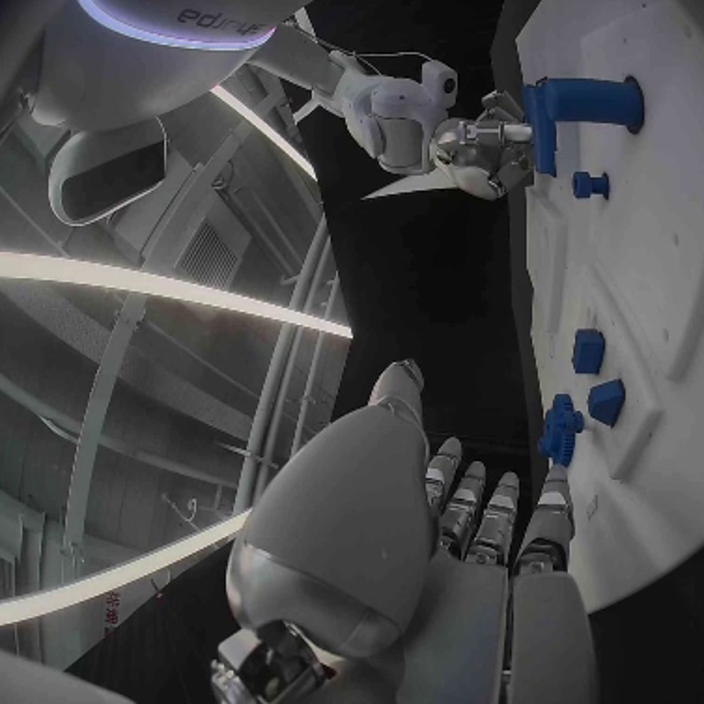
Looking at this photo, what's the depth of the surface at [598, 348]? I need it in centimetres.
10.4
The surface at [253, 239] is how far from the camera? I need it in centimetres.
259.5
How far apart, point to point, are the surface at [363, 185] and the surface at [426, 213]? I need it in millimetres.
355
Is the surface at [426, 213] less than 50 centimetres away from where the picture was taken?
no
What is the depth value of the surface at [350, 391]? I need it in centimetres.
171.3
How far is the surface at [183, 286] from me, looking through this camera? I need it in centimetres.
125.0
